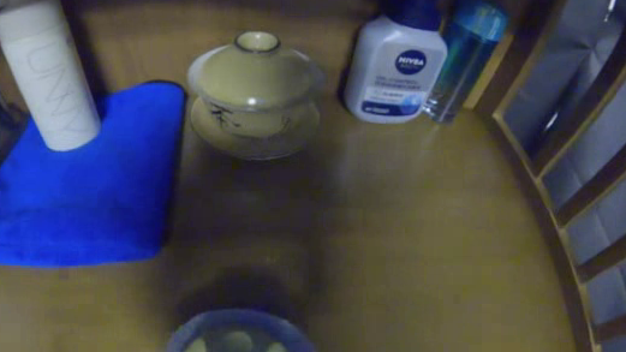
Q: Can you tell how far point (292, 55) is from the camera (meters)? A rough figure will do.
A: ~0.23 m.
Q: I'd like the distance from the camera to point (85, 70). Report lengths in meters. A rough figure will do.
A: ~0.24 m.
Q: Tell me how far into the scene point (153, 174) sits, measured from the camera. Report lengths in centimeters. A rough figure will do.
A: ~22 cm.
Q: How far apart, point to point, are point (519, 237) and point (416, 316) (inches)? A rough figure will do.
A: ~5 in.
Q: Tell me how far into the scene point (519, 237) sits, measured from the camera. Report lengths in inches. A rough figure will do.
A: ~10 in.
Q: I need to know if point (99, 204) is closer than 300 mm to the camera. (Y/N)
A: Y.
